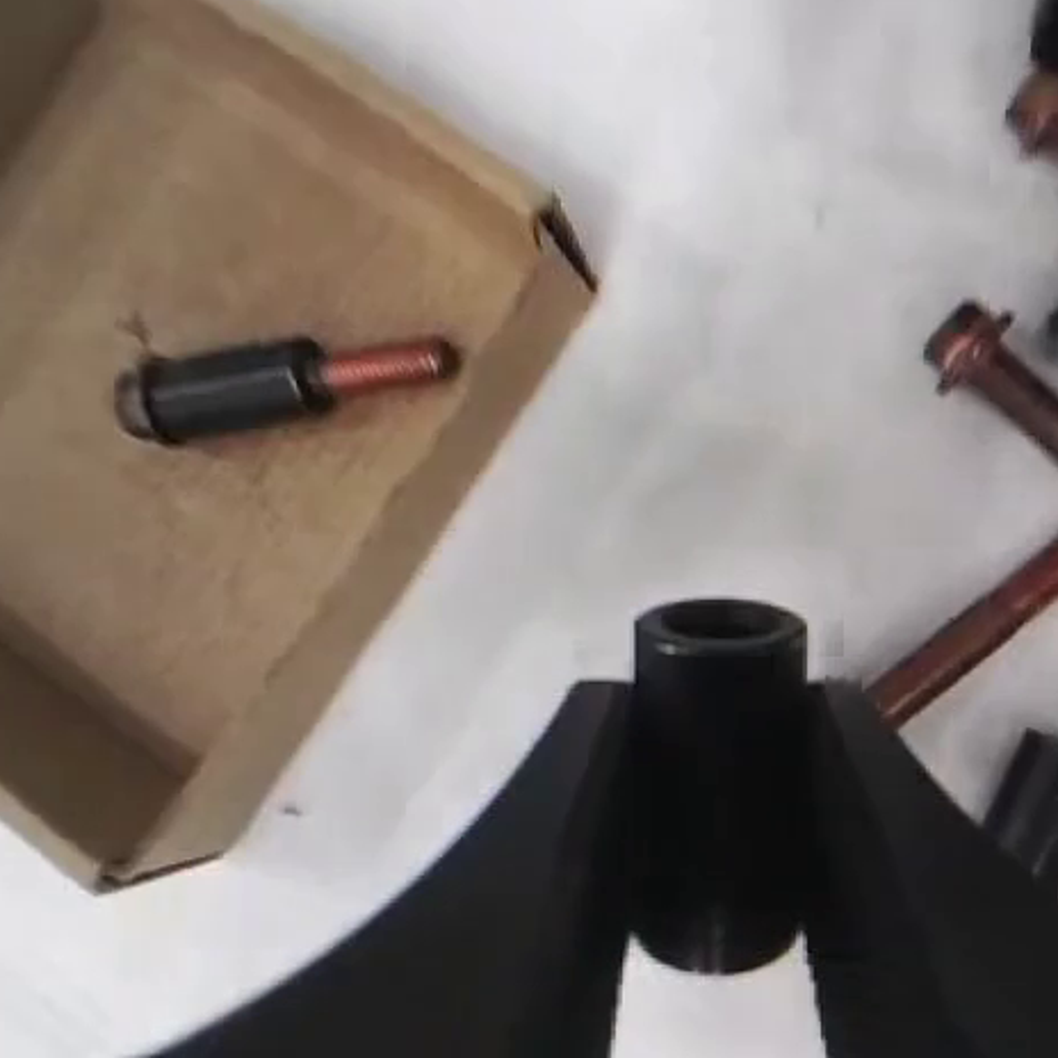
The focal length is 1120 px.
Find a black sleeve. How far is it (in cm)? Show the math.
Pixel: (719, 831)
Opposite edges: (713, 601), (728, 975)
Span in the image = √((728 − 713)² + (975 − 601)²) = 374 px
Real span ≈ 3.7 cm
Distance from the camera = focal length × real span ÷ span in the image = 1120 × 3.7 ÷ 374 = 11.1 cm
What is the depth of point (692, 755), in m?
0.11
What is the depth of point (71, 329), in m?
0.27
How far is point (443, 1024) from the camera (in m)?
0.06
